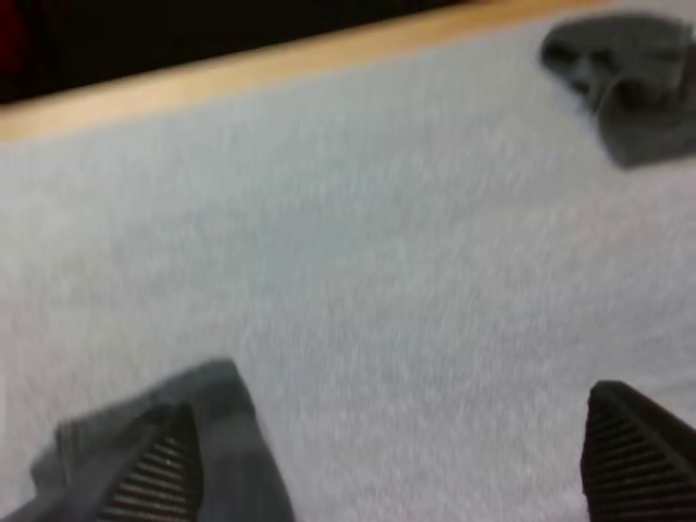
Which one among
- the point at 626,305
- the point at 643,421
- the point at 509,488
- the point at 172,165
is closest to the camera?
the point at 643,421

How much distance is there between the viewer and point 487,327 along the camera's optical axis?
523 millimetres

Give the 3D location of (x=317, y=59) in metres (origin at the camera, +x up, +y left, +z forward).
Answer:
(0.238, 0.051, 0.739)

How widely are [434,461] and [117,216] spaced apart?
35.8cm

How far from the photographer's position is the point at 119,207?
61.2 cm

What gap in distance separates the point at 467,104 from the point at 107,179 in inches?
14.31

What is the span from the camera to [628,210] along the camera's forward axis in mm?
592

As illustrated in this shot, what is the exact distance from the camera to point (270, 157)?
0.646 meters

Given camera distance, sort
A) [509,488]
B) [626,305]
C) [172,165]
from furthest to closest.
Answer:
[172,165] → [626,305] → [509,488]

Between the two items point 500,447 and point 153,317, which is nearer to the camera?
point 500,447

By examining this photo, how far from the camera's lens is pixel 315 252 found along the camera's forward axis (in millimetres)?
572

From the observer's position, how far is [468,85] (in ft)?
2.306

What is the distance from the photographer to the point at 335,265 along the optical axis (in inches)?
22.19

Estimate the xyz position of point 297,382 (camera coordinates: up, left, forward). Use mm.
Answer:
(-82, 49, 498)

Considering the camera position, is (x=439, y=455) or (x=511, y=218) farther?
(x=511, y=218)

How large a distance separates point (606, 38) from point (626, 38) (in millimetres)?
20

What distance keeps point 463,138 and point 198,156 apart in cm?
26.1

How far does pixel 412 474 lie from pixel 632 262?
26.2 centimetres

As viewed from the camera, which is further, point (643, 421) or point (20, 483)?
point (20, 483)

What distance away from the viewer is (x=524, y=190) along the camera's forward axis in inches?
24.02

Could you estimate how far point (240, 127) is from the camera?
0.674m

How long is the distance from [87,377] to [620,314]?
16.35 inches

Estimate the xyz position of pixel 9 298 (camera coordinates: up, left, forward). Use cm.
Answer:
(-2.1, 29.3, 55.4)
